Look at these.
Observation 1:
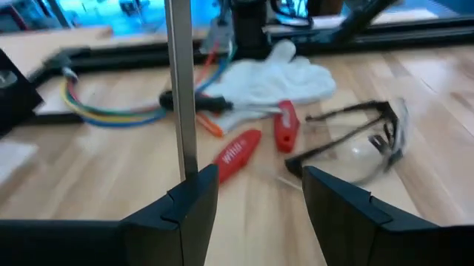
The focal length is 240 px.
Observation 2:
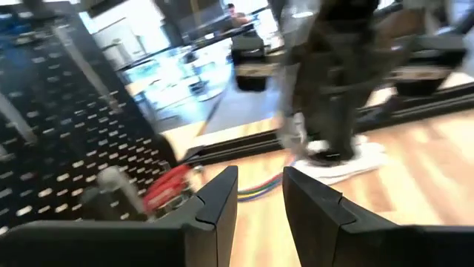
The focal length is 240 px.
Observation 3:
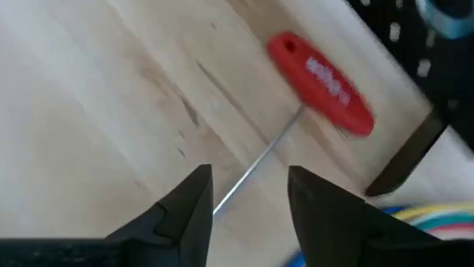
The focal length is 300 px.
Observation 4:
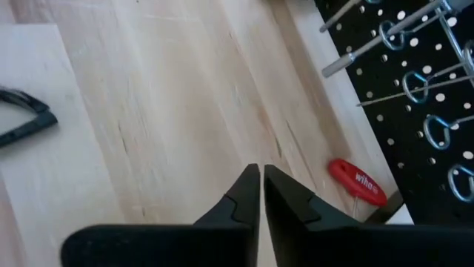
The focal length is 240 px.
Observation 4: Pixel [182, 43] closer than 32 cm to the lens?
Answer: yes
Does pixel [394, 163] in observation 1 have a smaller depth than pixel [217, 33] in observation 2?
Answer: yes
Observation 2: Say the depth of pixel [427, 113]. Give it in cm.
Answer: 49.4 cm
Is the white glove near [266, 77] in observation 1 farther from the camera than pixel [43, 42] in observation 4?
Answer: yes
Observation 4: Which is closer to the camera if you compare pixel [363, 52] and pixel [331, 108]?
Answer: pixel [363, 52]
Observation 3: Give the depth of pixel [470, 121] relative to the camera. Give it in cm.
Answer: 16.2 cm
